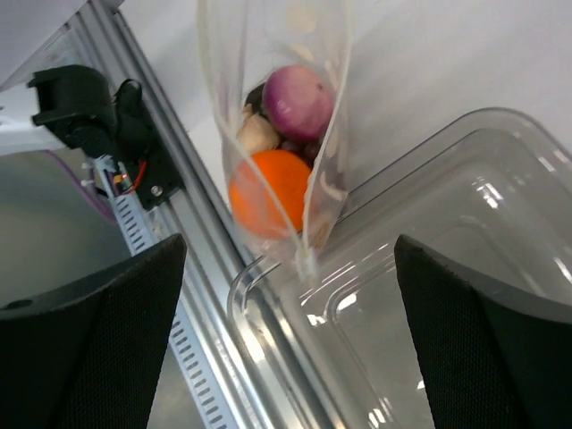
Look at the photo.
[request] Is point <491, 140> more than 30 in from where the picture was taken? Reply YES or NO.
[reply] NO
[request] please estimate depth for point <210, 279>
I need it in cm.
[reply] 44.5 cm
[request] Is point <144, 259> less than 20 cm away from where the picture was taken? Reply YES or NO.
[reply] YES
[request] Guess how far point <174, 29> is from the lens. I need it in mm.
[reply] 536 mm
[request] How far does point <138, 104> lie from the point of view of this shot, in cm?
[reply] 51.4 cm
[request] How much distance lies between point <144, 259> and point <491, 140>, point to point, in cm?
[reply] 29.1 cm
